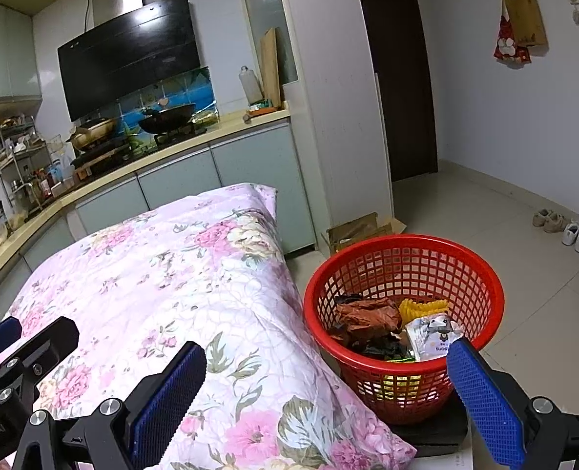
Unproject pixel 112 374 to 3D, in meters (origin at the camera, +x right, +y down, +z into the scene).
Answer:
(-0.186, 0.134, 0.244)

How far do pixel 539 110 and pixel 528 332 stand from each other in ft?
4.432

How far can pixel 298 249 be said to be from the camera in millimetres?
1617

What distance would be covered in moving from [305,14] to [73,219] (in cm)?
133.3

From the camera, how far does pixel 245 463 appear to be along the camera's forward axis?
0.490 feet

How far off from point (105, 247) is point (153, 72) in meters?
1.336

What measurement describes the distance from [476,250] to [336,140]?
2.887ft

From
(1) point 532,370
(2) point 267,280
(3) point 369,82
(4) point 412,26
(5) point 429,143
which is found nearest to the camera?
(2) point 267,280

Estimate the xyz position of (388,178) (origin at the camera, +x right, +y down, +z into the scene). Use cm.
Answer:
(43.3, -25.8, 127.4)

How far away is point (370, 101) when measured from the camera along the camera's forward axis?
3.633 ft

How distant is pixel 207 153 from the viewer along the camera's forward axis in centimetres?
127.8

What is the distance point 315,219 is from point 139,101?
1292 mm

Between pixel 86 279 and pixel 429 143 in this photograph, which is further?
pixel 429 143

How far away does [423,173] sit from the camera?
92.05 inches

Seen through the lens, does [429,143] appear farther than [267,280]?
Yes

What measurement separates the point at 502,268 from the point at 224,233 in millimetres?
1273

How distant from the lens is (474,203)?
1713mm

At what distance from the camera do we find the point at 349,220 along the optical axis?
1.310 m

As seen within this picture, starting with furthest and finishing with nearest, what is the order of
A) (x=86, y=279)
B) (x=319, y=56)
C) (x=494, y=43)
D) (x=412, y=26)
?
(x=412, y=26)
(x=494, y=43)
(x=319, y=56)
(x=86, y=279)

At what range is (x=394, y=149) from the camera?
219.3cm

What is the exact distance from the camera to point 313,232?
62.89 inches

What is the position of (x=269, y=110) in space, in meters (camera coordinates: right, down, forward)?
(-0.104, -0.585, 1.332)

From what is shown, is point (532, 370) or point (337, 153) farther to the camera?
point (337, 153)
